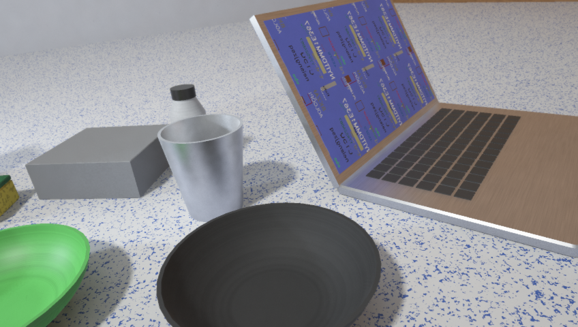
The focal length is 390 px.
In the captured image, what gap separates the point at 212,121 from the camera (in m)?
0.43

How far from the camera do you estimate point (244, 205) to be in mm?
427

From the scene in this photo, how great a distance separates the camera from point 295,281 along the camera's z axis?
30.6cm

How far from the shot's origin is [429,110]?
618 mm

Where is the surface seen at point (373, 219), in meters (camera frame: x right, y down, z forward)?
(0.083, 0.055, 0.380)

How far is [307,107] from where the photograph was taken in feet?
1.38

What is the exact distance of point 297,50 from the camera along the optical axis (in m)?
0.43

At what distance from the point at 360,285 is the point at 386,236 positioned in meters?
0.10

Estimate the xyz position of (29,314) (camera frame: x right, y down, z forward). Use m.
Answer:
(-0.199, 0.116, 0.299)

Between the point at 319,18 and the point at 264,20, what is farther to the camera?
the point at 319,18

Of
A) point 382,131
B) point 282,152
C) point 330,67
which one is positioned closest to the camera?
point 330,67

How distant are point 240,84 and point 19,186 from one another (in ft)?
1.77

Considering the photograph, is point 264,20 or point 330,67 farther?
point 330,67

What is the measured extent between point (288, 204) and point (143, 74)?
3.261 feet

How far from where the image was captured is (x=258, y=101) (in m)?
0.80

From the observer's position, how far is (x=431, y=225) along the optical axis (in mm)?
364

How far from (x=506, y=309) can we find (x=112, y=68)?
53.77 inches

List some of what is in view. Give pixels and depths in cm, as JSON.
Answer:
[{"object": "bowl", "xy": [270, 270], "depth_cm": 32.0}, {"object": "cup", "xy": [206, 163], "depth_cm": 36.4}, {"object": "box", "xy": [100, 164], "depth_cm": 44.8}, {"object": "laptop", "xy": [416, 135], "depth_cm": 52.7}]
